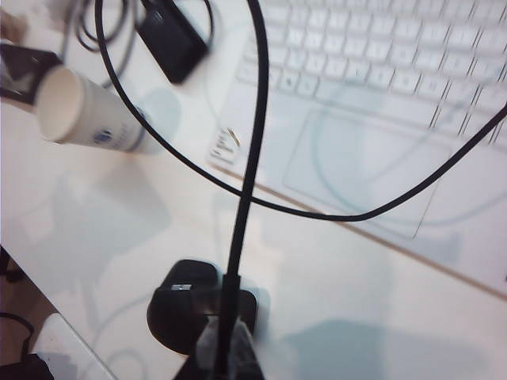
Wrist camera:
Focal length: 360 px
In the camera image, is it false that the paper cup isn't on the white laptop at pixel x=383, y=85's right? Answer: no
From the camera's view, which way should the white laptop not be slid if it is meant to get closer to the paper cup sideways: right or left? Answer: right
